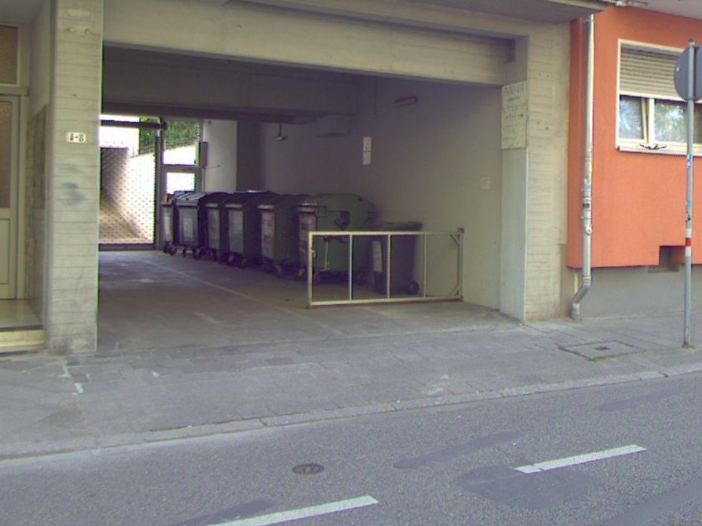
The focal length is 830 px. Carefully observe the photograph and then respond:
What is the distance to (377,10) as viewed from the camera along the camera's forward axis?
8.98 meters

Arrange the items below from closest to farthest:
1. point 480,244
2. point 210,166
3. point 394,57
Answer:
point 394,57 → point 480,244 → point 210,166

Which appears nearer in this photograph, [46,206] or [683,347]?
[46,206]

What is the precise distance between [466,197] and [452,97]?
1.41 m

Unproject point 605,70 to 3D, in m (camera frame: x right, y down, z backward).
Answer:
(3.21, -2.33, -10.03)

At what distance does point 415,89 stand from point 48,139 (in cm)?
622

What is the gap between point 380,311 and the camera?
9906 mm

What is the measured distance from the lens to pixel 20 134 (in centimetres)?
975

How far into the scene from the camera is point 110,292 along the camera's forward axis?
11338mm

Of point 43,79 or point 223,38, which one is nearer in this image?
point 43,79

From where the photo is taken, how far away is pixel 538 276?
10.0 m

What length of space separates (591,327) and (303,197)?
587 centimetres

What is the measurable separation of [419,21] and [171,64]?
16.4 feet

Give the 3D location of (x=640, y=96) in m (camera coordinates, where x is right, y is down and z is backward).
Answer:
(3.95, -2.18, -10.87)

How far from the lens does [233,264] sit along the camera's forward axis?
51.7ft

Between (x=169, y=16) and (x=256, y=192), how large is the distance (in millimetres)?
7907

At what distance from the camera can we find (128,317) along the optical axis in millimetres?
9370

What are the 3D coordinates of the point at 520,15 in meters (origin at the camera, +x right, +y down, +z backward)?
(2.05, -2.87, -9.67)

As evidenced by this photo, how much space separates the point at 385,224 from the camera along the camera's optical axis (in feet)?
36.3

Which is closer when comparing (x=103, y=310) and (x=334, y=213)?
(x=103, y=310)

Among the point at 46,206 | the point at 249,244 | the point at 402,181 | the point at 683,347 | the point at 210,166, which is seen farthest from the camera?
the point at 210,166

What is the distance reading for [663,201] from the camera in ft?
34.9

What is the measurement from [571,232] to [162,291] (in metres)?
5.50
